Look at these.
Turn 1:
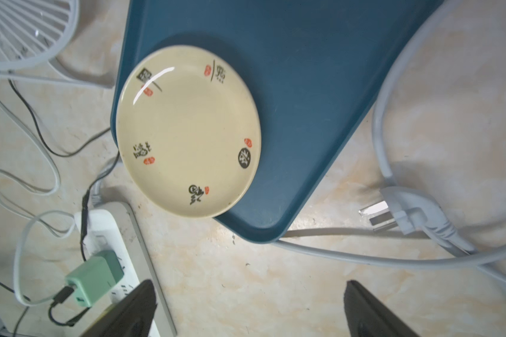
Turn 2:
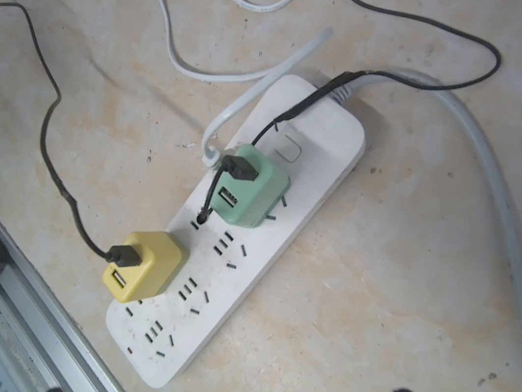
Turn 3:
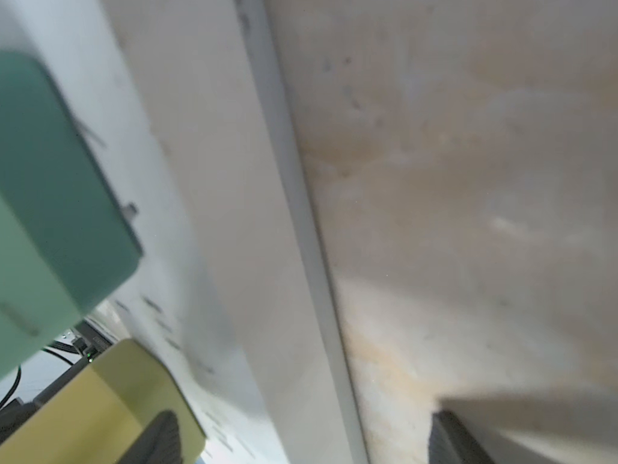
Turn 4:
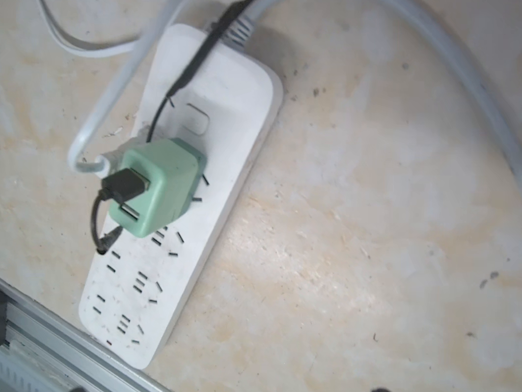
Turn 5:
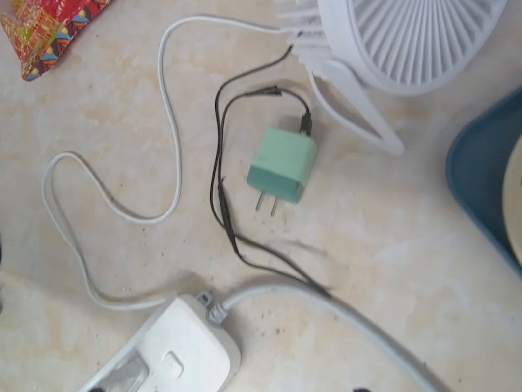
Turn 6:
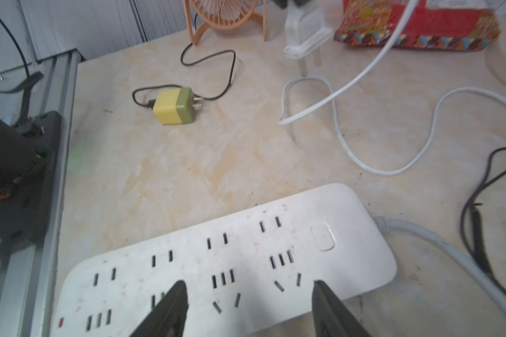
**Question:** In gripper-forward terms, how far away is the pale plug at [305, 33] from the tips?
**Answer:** 0.071 meters

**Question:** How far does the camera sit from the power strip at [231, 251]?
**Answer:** 0.143 meters

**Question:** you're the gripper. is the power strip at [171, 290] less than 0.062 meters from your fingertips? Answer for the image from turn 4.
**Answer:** no

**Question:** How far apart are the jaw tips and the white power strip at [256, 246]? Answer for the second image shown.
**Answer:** 0.126 meters

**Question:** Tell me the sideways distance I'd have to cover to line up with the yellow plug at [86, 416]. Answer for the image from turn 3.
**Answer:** 0.059 meters left

